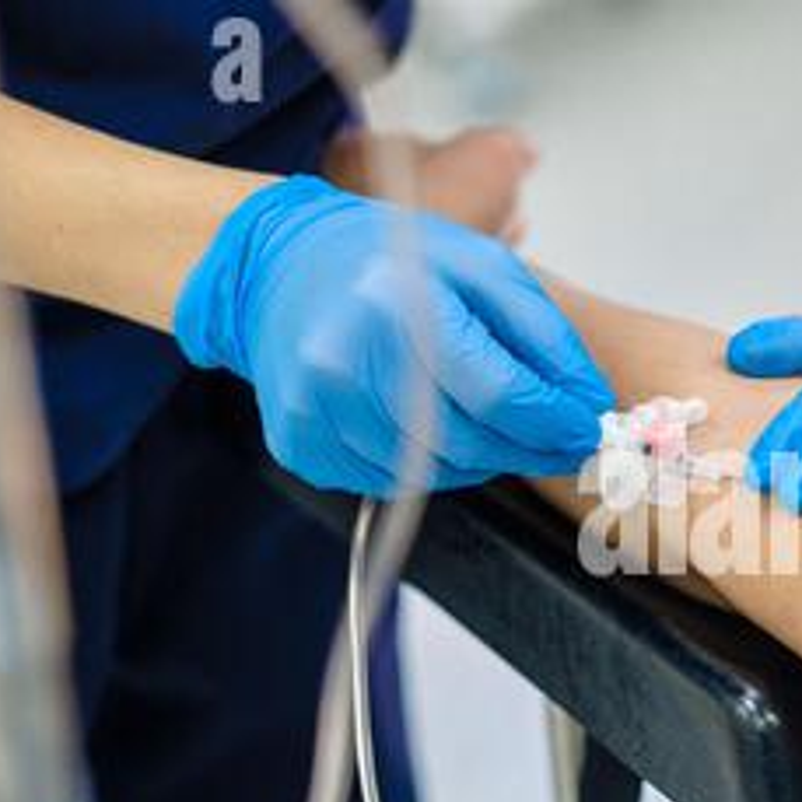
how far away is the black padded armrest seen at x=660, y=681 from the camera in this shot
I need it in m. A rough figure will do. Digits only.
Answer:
1.14
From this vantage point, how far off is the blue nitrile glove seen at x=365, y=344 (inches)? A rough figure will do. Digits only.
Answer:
46
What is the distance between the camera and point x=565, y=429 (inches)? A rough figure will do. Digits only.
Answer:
47
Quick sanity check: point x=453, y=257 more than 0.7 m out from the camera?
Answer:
yes
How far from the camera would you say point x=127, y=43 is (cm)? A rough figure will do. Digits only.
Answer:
133
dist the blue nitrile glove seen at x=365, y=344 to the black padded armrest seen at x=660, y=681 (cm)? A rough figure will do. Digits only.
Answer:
17
